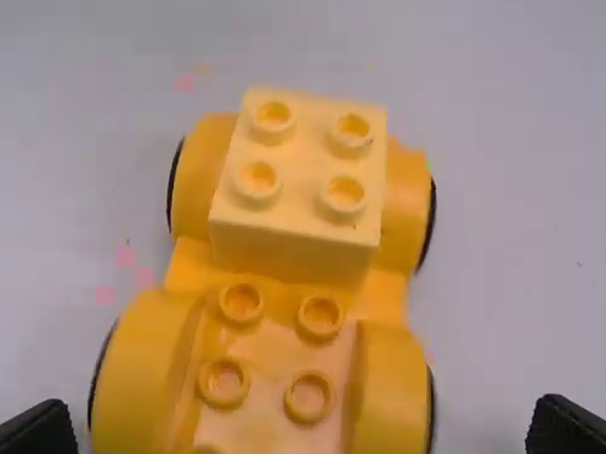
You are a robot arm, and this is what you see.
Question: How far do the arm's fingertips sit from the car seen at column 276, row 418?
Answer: 12 millimetres

